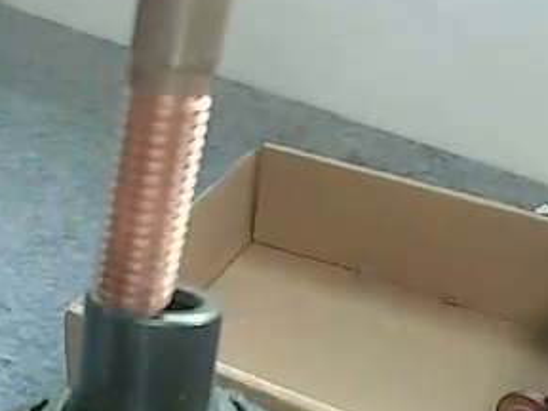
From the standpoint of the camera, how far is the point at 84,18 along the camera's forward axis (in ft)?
2.169

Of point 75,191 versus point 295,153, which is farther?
point 75,191

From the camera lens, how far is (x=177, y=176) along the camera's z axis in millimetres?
100

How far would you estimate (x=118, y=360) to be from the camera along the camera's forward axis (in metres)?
0.102

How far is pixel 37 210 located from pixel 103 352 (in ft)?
1.128

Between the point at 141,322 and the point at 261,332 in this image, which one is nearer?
the point at 141,322

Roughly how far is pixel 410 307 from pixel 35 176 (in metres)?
0.218

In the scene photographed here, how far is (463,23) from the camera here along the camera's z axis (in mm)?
479

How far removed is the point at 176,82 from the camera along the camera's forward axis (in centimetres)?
9.6

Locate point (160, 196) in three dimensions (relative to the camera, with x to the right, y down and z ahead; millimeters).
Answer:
(-13, -1, 100)

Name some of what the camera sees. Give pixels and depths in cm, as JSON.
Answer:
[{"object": "black sleeve", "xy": [141, 364], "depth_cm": 10.2}]

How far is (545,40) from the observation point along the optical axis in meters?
0.457

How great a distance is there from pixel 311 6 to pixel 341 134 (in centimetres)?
8.0

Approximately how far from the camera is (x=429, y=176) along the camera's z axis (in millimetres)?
481

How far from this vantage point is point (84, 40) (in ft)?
2.137

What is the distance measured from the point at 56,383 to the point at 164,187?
0.239 metres

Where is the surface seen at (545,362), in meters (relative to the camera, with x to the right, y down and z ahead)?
(0.105, 0.062, 0.346)

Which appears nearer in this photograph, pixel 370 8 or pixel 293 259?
pixel 293 259
